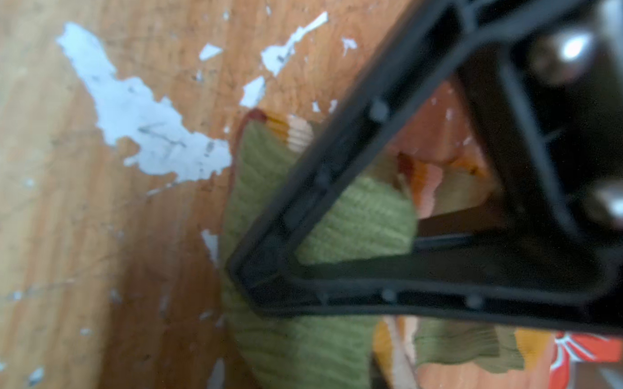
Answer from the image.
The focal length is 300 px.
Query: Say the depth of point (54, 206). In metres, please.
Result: 0.059 metres
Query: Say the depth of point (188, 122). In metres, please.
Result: 0.072 metres
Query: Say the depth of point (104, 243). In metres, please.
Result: 0.064 metres
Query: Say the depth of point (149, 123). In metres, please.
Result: 0.067 metres
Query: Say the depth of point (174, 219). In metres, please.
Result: 0.072 metres
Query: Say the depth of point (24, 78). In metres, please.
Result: 0.054 metres
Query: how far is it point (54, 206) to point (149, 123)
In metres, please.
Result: 0.023 metres
